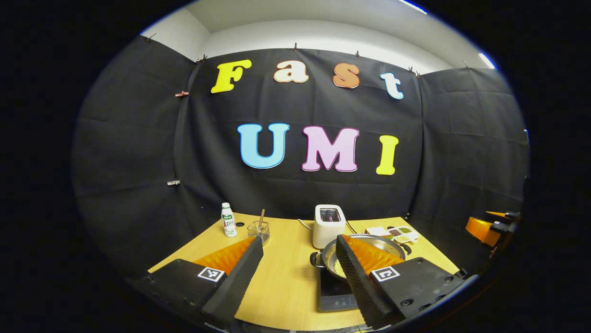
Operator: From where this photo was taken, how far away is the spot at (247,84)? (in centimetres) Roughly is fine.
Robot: Close to 93 cm.
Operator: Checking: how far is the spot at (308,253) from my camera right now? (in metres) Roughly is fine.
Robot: Roughly 0.56 m from the viewpoint.
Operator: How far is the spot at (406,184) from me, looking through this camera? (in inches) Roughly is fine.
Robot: Its depth is about 36 in.
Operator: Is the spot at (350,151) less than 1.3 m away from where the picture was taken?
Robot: yes
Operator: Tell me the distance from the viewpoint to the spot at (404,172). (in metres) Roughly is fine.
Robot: Around 0.91 m.
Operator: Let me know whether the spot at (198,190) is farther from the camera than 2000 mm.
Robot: no
